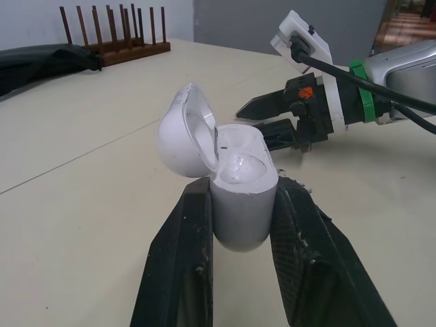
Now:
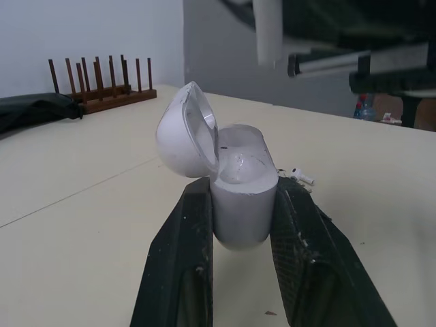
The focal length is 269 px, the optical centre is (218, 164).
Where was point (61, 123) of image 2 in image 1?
[81, 75]
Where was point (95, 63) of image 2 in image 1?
[108, 12]
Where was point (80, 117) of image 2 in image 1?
[100, 69]
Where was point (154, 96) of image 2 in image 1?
[168, 49]
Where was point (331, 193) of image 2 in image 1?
[361, 136]
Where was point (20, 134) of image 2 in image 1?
[44, 85]
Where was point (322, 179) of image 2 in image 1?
hidden
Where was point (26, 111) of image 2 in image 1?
[46, 61]
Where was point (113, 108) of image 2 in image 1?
[129, 60]
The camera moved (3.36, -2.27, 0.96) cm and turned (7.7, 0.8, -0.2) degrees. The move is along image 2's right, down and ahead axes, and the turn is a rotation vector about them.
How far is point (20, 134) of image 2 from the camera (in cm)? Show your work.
In image 1: (44, 85)
Lens distortion: small
With the camera's turn undone = (44, 85) rotated by (-7.7, -0.8, 0.2) degrees = (44, 122)
Shift in x = 44 − 20 = 24 px
Pixels from centre = 44 − 218 = -174 px
Depth = (focal length × move right − pixels from centre × move ahead) / shift = (269 × 3.36 − (-174) × 0.96) / 24 = (903.84 − (-167.04)) / 24 = 1070.88 / 24 = 44.6 cm
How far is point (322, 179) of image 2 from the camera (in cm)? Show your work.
In image 1: hidden, so can't triangulate
Estimated depth ≈ 32.3 cm
